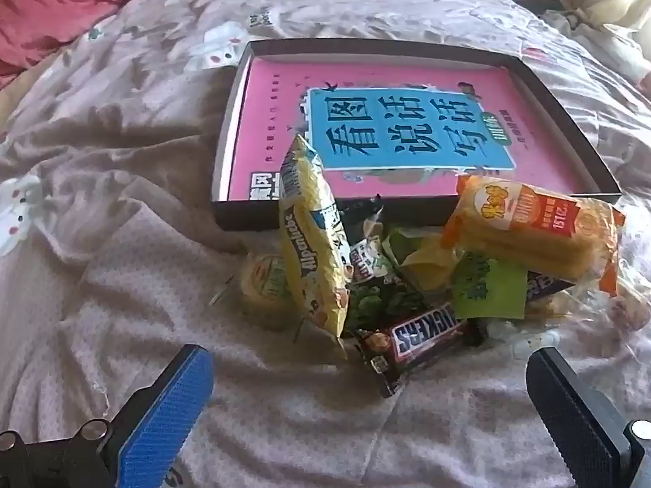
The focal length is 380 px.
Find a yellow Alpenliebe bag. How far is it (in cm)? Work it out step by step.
Location: (315, 244)
Opposite edges: (280, 244), (345, 233)
Size in the image = sqrt((345 - 280)**2 + (244 - 233)**2) = 66 px
Real size ~ 3.3 cm
Depth = focal length * real size / size in the image = 380 * 3.3 / 66 = 19.0 cm
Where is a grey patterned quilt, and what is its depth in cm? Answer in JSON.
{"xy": [78, 287], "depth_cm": 17.0}
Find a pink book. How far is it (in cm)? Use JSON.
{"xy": [407, 123], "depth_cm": 31.2}
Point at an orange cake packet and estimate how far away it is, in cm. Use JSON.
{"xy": [534, 226], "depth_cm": 18.0}
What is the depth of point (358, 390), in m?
0.174
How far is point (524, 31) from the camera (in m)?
0.596
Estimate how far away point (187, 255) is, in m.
0.190
